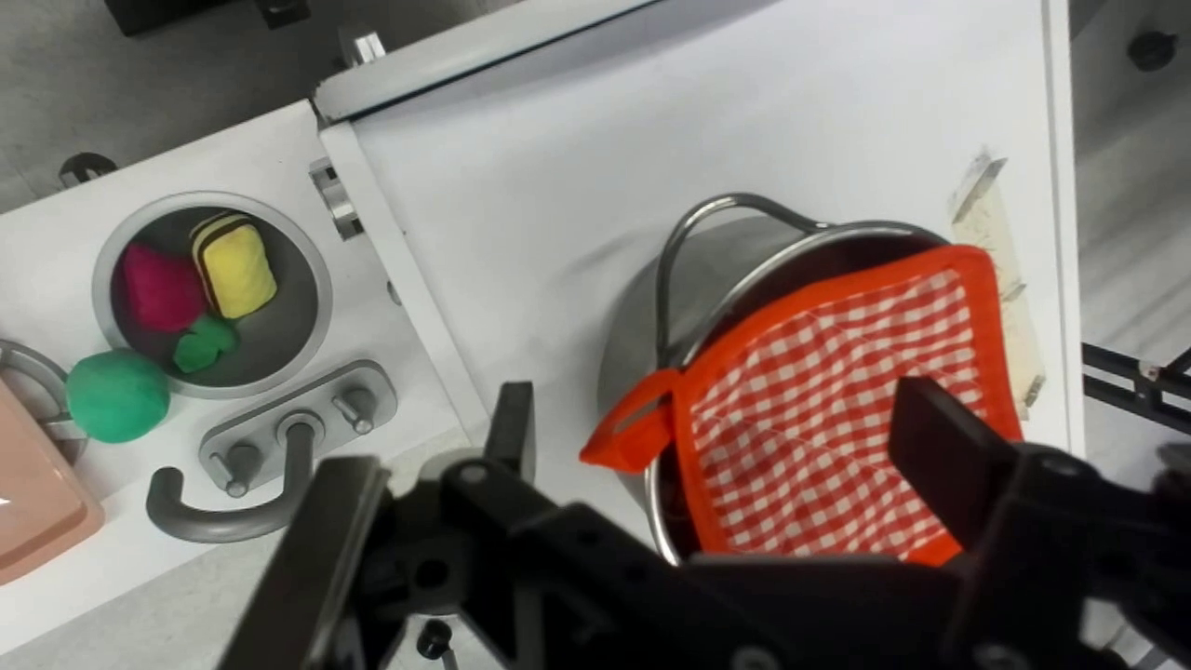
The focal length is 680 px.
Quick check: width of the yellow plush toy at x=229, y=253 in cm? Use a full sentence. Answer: The yellow plush toy at x=229, y=253 is approximately 5.2 cm in width.
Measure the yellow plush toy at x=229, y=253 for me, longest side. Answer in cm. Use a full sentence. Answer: The longest side of the yellow plush toy at x=229, y=253 is approximately 8.5 cm.
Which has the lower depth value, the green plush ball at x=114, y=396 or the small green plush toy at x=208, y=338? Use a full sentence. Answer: The green plush ball at x=114, y=396 and the small green plush toy at x=208, y=338 differ in depth, and the closer of them is the green plush ball.
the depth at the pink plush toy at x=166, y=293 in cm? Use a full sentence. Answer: The distance between the camera and the pink plush toy at x=166, y=293 comes out to 52.5 cm.
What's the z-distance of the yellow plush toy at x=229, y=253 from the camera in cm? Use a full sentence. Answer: Looking through the camera, the yellow plush toy at x=229, y=253 is about 52.5 cm away.
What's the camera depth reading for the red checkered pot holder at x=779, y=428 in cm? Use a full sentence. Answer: The estimated depth of the red checkered pot holder at x=779, y=428 from the camera is 19.2 cm.
